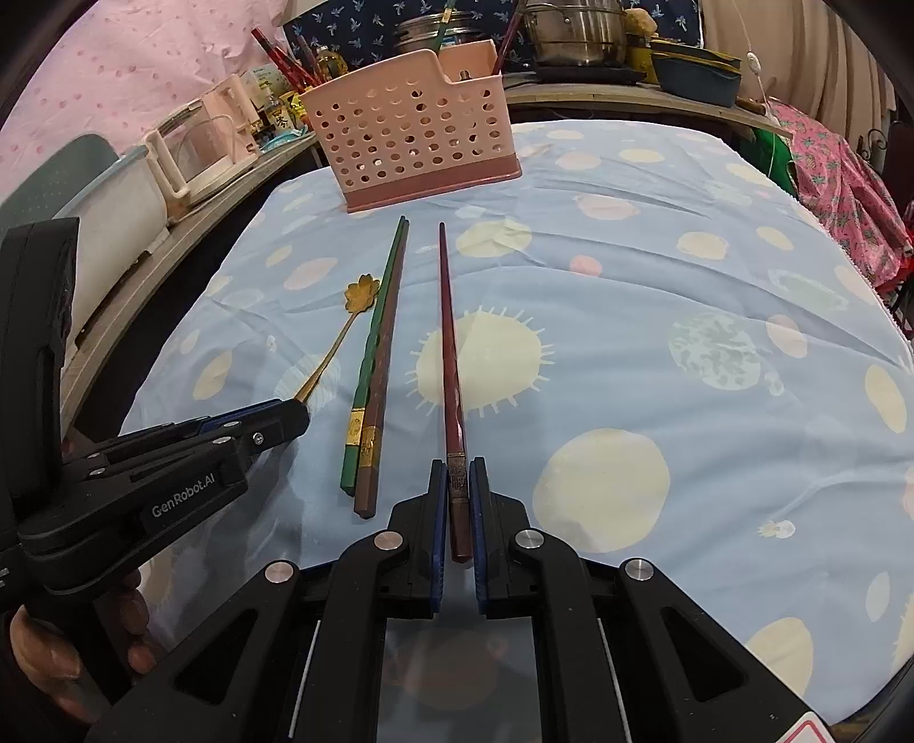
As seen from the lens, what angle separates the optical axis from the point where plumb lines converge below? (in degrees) 41
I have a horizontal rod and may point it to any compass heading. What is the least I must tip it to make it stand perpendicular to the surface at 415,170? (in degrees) 2
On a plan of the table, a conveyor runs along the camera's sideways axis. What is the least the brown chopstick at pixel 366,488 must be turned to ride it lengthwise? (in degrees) 86
